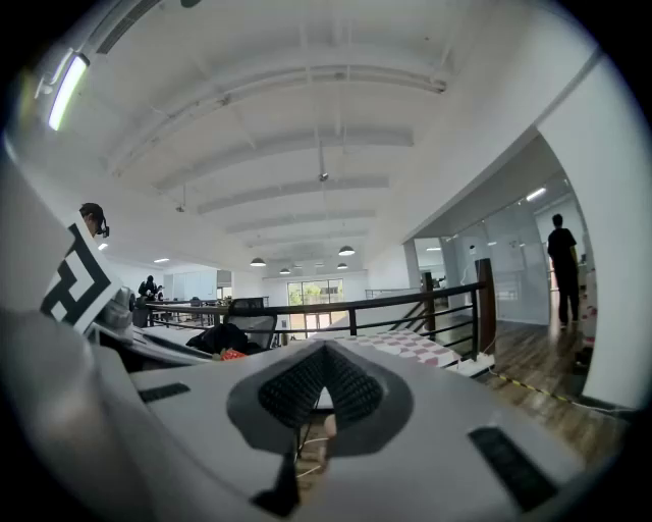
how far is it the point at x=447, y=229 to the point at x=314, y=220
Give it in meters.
Approx. 3.861 meters

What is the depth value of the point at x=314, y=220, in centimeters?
Approx. 488.1 centimeters

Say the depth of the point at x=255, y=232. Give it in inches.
Approx. 207.7 inches

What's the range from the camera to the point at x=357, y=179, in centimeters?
Approx. 349.9 centimeters

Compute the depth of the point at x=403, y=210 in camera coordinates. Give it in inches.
Approx. 124.9 inches

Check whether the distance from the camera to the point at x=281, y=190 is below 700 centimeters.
Yes

